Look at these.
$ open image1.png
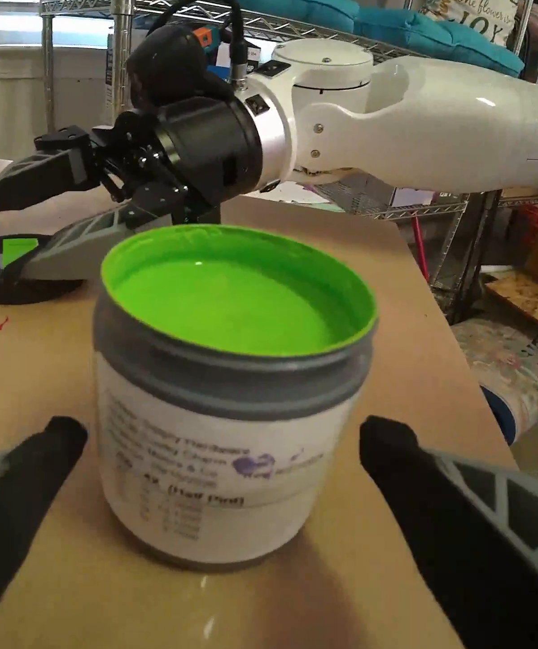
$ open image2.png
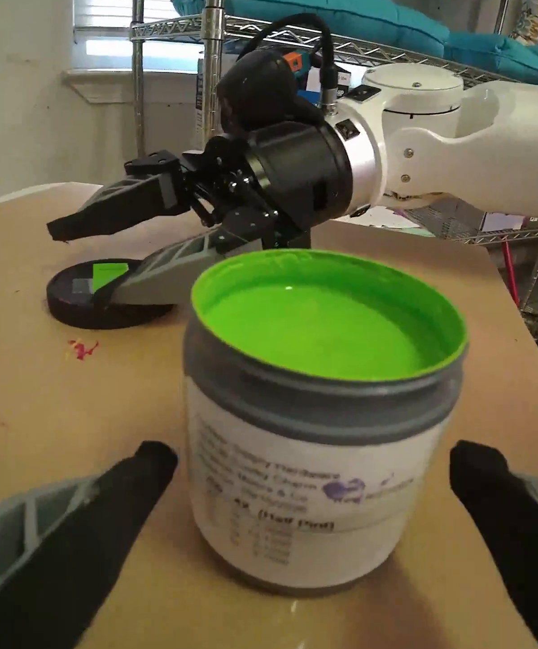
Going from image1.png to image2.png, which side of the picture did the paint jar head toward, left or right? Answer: right
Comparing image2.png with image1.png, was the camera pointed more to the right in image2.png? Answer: no
